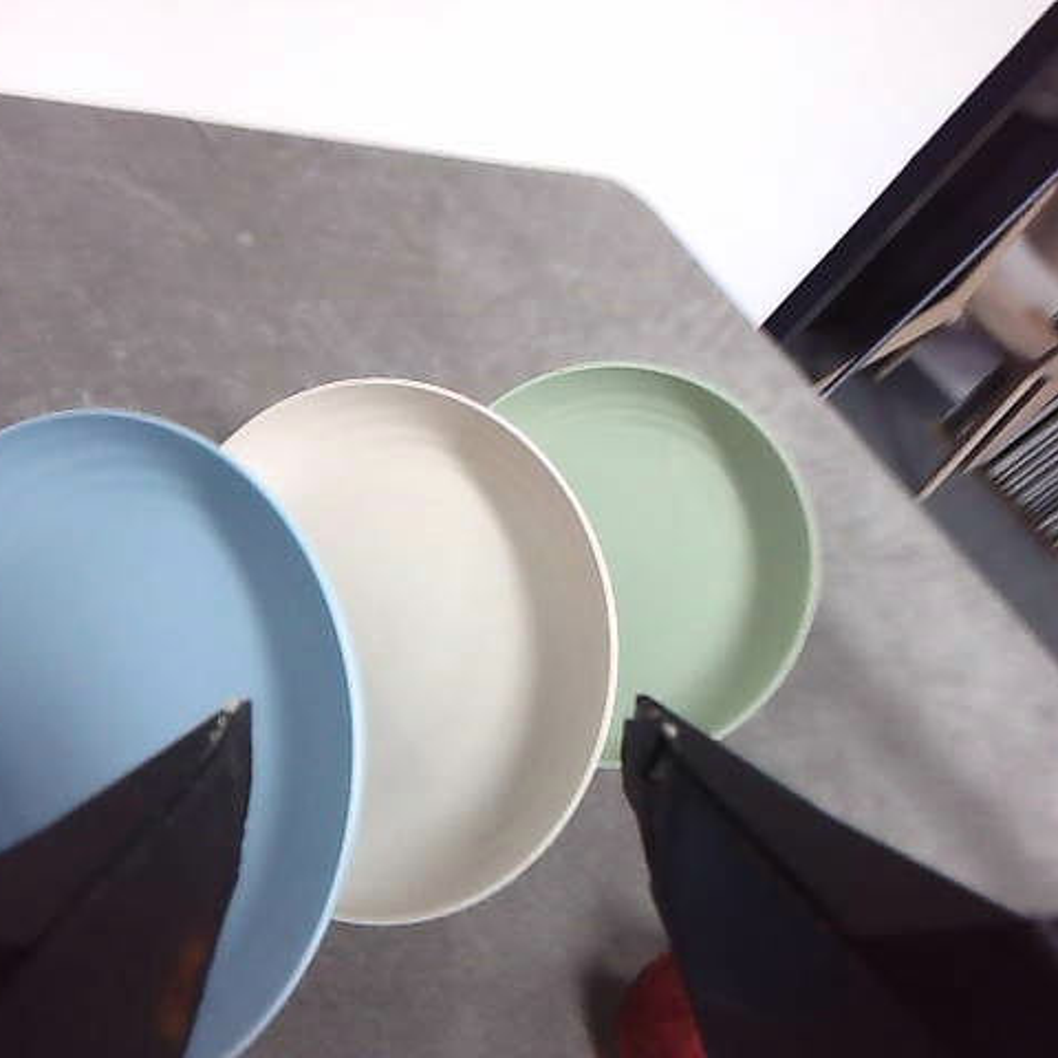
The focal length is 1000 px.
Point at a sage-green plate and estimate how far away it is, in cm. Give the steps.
Location: (693, 497)
Edges: (624, 364), (735, 727)
Size in pixels = √((735 - 624)² + (727 - 364)²) = 380 px
Real size ≈ 18.6 cm
Depth = focal length · real size / size in pixels = 1000 · 18.6 / 380 = 48.9 cm
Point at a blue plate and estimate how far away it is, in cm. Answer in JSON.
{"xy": [89, 583], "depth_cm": 32.9}
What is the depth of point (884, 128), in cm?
133.1
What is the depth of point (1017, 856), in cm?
67.8
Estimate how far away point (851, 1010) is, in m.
0.078
